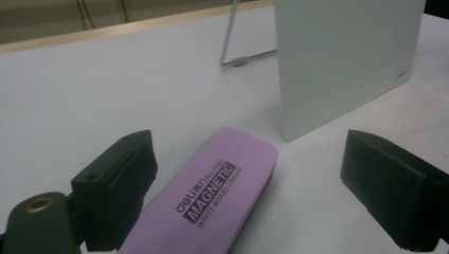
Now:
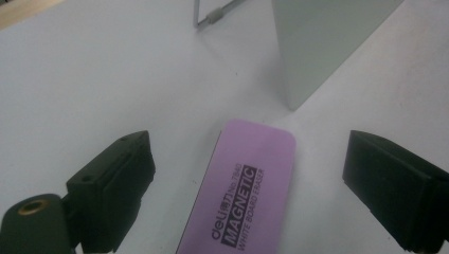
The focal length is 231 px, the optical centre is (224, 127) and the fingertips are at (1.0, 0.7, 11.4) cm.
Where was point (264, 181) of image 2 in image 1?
[239, 178]
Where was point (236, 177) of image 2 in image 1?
[215, 168]
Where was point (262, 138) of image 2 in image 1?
[248, 145]
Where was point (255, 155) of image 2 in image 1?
[238, 155]
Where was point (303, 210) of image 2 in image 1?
[276, 225]
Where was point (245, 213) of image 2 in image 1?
[213, 198]
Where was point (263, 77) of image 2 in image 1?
[266, 111]
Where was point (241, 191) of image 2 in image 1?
[216, 180]
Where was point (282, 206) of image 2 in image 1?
[250, 201]
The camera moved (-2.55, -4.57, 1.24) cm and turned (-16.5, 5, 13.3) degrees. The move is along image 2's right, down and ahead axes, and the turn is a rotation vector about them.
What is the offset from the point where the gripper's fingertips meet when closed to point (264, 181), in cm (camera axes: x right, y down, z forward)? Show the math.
Same point in image 1: (239, 178)
Lens distortion: small
With the camera's turn undone = (239, 178) rotated by (16.5, -5, -13.3) degrees = (222, 109)
Parallax in y = 109 - 181 = -72 px
Pixels from centre = 109 - 127 = -18 px
Depth = (focal length * move down - pixels from centre * move ahead) / parallax = (231 * (-4.57) - (-18) * 1.24) / (-72) = (-1055.67 - (-22.32)) / (-72) = -1033.35 / (-72) = 14.4 cm
Right of the camera = (x - centre x) * depth / focal length = (264 - 224) * 14.4 / 231 = 2.5 cm
Down from the camera = (y - centre y) * depth / focal length = (181 - 127) * 14.4 / 231 = 3.4 cm
From the fingertips = (right, down, depth) - fingertips = (2.5, 3.4, 14.4) - (1.0, 0.7, 11.4) = (1.5, 2.7, 3.0) cm
Between the fingers? no
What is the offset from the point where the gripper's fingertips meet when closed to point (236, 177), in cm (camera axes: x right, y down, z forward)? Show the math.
Same point in image 1: (215, 168)
Lens distortion: small
With the camera's turn undone = (215, 168) rotated by (16.5, -5, -13.3) degrees = (197, 105)
Parallax in y = 105 - 177 = -72 px
Pixels from centre = 105 - 127 = -22 px
Depth = (focal length * move down - pixels from centre * move ahead) / parallax = (231 * (-4.57) - (-22) * 1.24) / (-72) = (-1055.67 - (-27.28)) / (-72) = -1028.39 / (-72) = 14.3 cm
Right of the camera = (x - centre x) * depth / focal length = (236 - 224) * 14.3 / 231 = 0.7 cm
Down from the camera = (y - centre y) * depth / focal length = (177 - 127) * 14.3 / 231 = 3.1 cm
From the fingertips = (right, down, depth) - fingertips = (0.7, 3.1, 14.3) - (1.0, 0.7, 11.4) = (-0.3, 2.4, 2.9) cm
Between the fingers? no
